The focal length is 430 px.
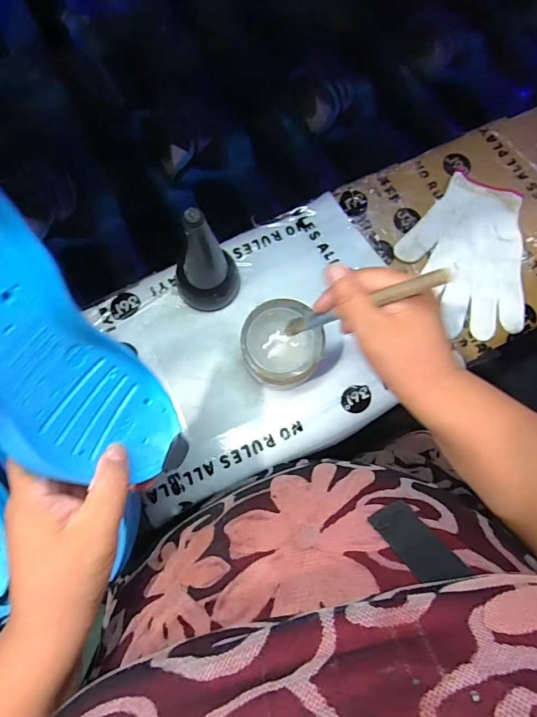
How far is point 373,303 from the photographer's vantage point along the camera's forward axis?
303 mm

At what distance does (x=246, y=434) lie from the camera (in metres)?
0.45

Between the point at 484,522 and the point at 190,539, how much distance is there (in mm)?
209

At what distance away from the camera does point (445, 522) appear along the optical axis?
28.3 centimetres

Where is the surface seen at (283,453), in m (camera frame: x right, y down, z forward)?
(0.015, 0.098, 0.441)

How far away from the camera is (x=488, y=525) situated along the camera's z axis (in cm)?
29.8

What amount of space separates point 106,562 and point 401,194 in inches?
19.19

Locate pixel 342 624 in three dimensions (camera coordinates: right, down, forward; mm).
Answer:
(32, 115, 185)

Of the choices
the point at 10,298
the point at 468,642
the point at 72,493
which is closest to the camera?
the point at 468,642

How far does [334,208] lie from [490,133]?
9.10 inches

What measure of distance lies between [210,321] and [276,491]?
21.8 centimetres

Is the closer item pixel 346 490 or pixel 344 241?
pixel 346 490

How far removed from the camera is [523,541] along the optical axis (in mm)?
290

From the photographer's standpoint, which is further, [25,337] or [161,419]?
[161,419]

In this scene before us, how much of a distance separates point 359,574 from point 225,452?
0.22 metres

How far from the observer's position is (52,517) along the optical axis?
24.8 centimetres

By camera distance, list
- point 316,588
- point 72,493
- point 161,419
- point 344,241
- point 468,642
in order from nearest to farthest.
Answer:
1. point 468,642
2. point 316,588
3. point 72,493
4. point 161,419
5. point 344,241

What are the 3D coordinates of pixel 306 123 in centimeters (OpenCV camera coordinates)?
(5.0, -30.7, 56.2)

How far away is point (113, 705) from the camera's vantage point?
0.17 metres

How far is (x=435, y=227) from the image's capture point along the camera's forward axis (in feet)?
1.64

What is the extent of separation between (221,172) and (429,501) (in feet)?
1.51

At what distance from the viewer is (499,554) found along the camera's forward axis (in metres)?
0.28

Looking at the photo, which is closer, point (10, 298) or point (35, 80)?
point (10, 298)
